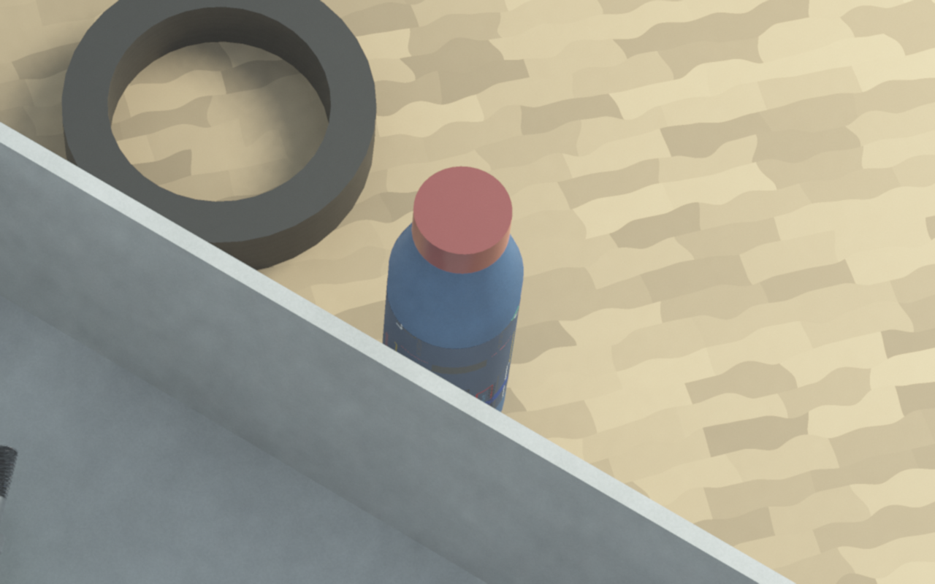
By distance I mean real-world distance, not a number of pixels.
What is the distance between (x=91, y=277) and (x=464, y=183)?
5.34 inches

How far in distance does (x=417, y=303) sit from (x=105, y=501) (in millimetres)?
139

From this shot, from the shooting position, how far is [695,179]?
47.15 inches

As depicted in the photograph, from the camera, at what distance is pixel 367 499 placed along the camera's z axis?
112.3cm

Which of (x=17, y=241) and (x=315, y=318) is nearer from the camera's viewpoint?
(x=315, y=318)

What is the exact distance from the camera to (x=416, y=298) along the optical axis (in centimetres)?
106.1

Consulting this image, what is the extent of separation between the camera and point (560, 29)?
4.007 feet

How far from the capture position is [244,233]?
3.778 feet

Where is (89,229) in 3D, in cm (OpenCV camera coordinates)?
(-11.7, -1.9, 107.0)

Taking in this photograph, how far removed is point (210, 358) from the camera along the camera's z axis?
110.0 centimetres

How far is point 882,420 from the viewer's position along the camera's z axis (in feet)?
3.81

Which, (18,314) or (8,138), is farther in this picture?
(18,314)

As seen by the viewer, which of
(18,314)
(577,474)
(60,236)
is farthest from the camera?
(18,314)

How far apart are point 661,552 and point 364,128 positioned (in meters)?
0.22

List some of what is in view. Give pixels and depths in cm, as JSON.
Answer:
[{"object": "bottle", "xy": [457, 283], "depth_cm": 105.0}]

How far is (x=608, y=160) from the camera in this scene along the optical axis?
47.20 inches

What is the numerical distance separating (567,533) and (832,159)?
216 millimetres

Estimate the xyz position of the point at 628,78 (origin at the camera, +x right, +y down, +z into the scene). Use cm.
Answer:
(5.7, -7.5, 121.4)
